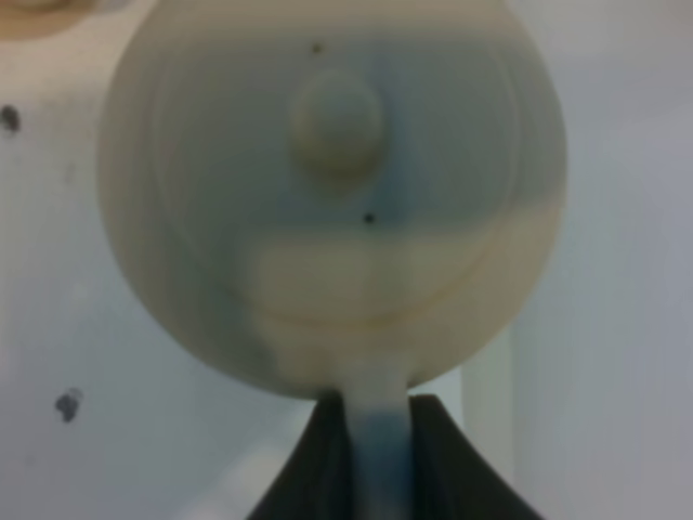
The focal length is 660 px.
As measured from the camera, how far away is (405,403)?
106 millimetres

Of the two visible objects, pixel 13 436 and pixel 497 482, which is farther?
pixel 13 436

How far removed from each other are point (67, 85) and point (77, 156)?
2.0 centimetres

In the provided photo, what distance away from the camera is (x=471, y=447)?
0.314 feet

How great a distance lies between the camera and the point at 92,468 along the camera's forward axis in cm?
20.1

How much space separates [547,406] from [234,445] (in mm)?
177

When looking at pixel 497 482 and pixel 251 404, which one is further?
pixel 251 404

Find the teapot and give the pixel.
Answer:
(325,206)

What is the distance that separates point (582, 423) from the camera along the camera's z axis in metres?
0.33

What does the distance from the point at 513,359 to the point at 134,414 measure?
0.21 metres

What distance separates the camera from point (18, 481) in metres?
0.18

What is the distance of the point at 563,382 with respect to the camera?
1.105 ft

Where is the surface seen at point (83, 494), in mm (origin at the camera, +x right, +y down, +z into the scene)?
(-79, 69, 199)

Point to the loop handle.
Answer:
(374, 406)

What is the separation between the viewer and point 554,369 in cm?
33.8

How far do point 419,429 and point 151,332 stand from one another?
13.4 cm

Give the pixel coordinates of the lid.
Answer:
(336,163)

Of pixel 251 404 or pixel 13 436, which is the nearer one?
pixel 13 436

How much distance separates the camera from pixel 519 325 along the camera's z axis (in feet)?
1.14

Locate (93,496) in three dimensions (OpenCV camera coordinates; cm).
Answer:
(-7.7, 7.1, 20.2)
